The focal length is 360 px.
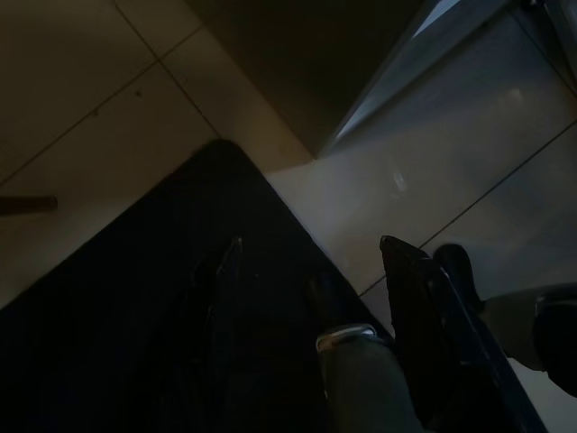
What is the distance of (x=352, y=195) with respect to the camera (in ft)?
2.165

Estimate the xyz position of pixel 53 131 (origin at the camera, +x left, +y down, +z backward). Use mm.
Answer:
(441, -163, -669)

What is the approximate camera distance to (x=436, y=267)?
0.281 feet

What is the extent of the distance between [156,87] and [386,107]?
0.422 meters

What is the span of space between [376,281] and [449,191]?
21.3cm

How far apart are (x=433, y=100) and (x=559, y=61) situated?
9.46 inches

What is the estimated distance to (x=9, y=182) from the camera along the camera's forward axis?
0.676 metres

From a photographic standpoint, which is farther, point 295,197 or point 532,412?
point 295,197

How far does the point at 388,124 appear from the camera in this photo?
651mm

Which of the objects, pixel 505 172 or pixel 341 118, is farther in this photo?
pixel 505 172

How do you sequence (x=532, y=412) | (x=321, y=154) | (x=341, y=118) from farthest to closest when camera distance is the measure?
(x=321, y=154), (x=341, y=118), (x=532, y=412)

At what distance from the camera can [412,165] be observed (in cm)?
65.6

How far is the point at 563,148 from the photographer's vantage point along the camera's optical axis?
654 millimetres

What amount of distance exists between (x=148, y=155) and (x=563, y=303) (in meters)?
0.655

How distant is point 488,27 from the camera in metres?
0.647

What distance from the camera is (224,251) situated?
10.3 centimetres

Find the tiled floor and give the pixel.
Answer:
(100, 135)

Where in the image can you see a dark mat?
[118, 343]

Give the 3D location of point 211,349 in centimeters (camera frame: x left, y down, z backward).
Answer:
(1.6, 2.7, -7.4)
